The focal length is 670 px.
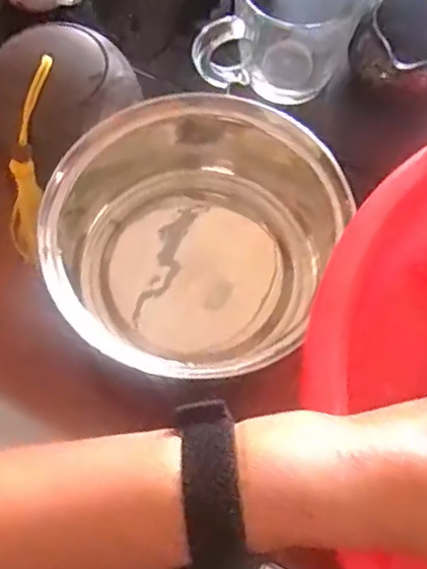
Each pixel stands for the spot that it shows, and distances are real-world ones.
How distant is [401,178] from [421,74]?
194 mm

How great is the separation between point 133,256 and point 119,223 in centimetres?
8.5

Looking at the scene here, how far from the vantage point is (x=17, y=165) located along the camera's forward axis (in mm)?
405

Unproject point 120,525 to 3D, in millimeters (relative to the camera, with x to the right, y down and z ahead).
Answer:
(-33, 85, 238)

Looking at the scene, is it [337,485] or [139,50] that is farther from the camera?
[139,50]

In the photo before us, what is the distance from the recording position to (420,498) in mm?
242

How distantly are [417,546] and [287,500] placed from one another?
0.167 ft

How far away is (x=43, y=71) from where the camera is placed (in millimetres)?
393

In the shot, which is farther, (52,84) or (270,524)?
(52,84)

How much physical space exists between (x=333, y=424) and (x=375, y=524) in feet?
0.129

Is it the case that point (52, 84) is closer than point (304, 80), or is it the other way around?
point (52, 84)

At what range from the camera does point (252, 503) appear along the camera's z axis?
0.238 meters

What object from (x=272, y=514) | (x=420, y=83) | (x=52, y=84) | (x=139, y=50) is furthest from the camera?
(x=139, y=50)

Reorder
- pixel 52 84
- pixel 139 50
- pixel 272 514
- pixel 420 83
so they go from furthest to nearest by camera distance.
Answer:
1. pixel 139 50
2. pixel 420 83
3. pixel 52 84
4. pixel 272 514

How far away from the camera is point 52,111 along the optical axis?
0.397 metres

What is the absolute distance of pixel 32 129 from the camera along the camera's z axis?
0.397 m

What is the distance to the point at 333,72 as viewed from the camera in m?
0.517

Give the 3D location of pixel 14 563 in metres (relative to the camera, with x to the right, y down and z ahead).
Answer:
(-0.072, 0.101, 0.243)

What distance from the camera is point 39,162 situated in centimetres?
40.5

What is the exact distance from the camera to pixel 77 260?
0.405 metres

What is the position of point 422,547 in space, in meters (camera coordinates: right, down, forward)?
(0.074, 0.094, 0.245)

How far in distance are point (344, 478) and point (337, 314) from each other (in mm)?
97

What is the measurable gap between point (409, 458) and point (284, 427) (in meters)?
0.047
